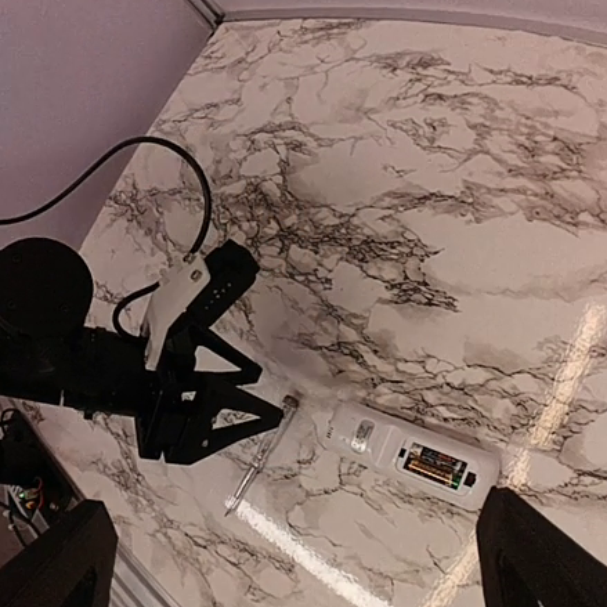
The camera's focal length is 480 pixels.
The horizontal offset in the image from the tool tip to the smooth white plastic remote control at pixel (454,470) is 0.12m to the right.
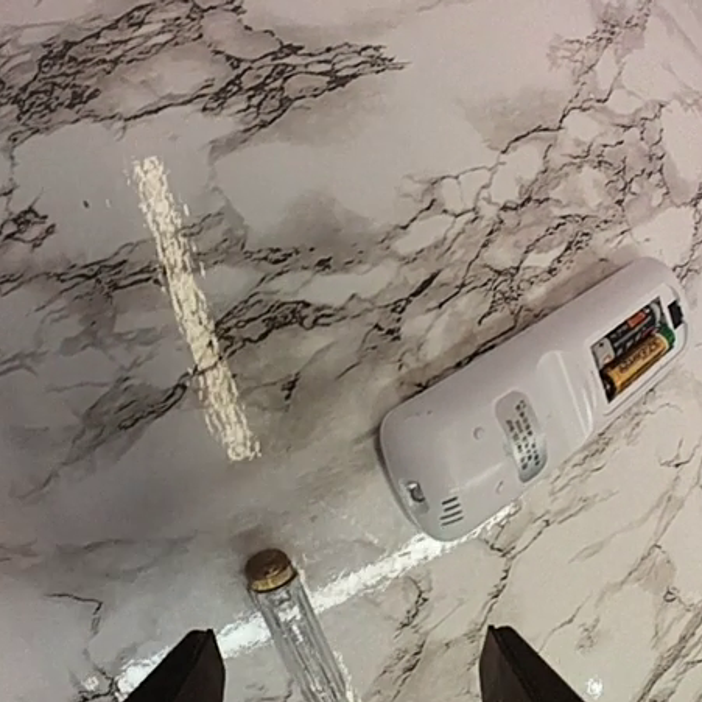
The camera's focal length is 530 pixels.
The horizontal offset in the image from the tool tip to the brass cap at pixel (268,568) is 0.02m to the left.
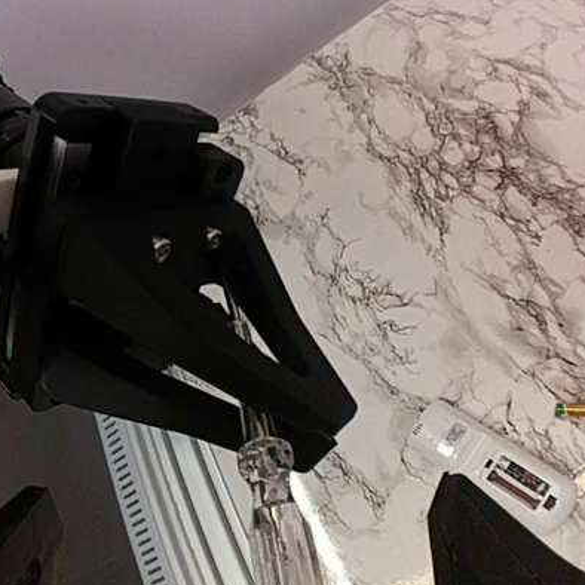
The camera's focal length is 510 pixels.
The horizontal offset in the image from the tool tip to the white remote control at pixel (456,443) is 0.16m to the right.
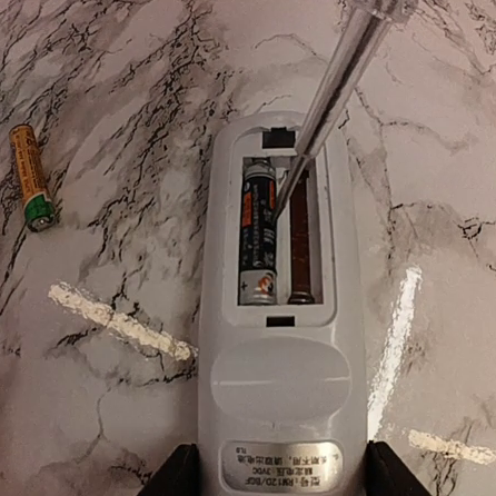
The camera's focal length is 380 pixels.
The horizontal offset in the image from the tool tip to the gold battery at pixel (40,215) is 0.08m to the left.
